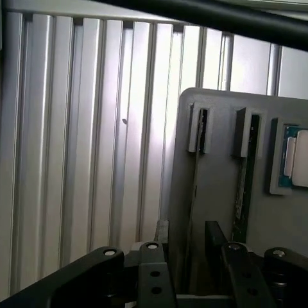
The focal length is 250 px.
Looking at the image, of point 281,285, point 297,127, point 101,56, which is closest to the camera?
point 281,285

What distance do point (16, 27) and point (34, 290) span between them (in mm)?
209

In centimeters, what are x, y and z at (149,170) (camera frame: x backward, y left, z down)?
(-21.1, 0.4, 1.4)

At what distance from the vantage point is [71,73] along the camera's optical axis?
0.21 metres

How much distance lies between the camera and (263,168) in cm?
19.4

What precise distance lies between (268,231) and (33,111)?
0.706ft

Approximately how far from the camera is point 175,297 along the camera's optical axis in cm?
7.3

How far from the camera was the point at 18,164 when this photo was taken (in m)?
0.21

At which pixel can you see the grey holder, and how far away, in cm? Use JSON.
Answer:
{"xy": [297, 238], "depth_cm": 19.4}

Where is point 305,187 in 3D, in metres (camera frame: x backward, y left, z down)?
(-0.193, -0.120, 0.027)

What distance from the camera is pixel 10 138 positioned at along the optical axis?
214 millimetres

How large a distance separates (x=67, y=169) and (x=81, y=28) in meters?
0.12

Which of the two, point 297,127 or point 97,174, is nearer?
point 297,127

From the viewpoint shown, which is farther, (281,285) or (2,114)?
(2,114)

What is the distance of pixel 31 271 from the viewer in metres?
0.22

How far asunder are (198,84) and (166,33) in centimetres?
4.9

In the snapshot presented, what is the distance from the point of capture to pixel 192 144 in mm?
178

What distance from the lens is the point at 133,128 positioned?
8.27 inches
